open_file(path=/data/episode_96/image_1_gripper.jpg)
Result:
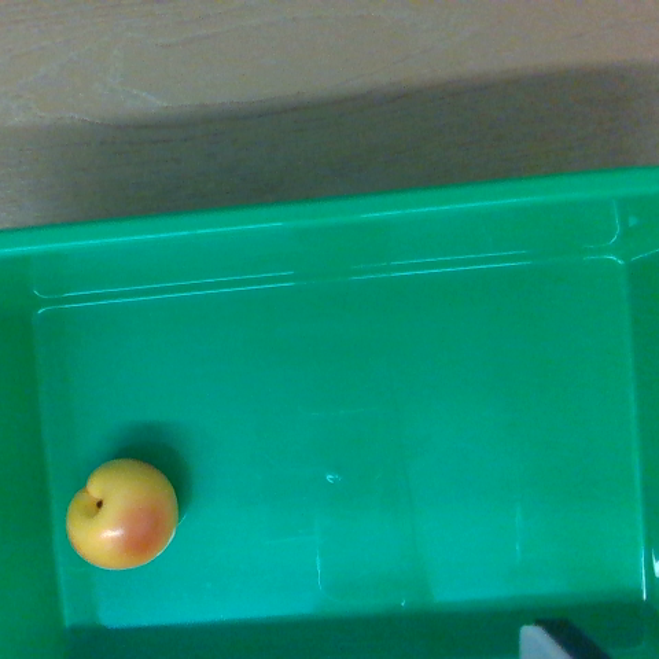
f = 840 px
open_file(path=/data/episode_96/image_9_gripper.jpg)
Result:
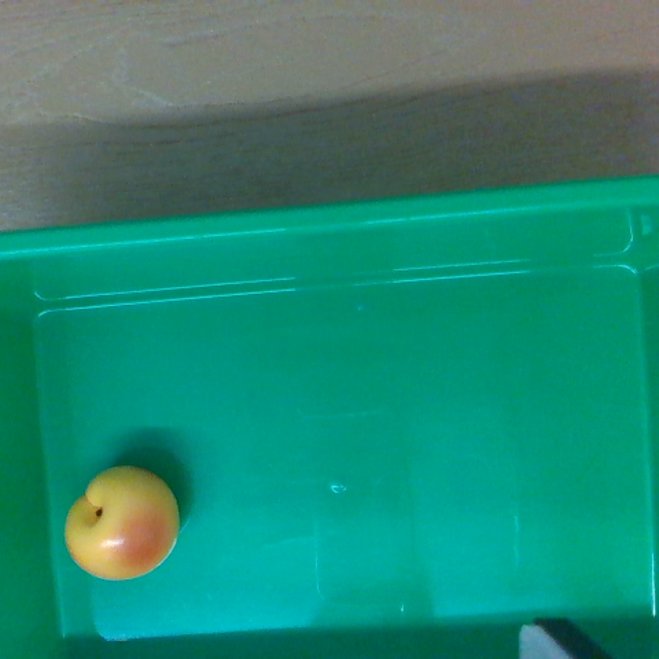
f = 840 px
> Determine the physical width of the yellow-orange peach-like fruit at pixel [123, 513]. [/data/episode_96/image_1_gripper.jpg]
Close to 6.1 cm.
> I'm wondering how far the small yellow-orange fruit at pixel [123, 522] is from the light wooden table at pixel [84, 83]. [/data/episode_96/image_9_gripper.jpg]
roughly 24.8 cm
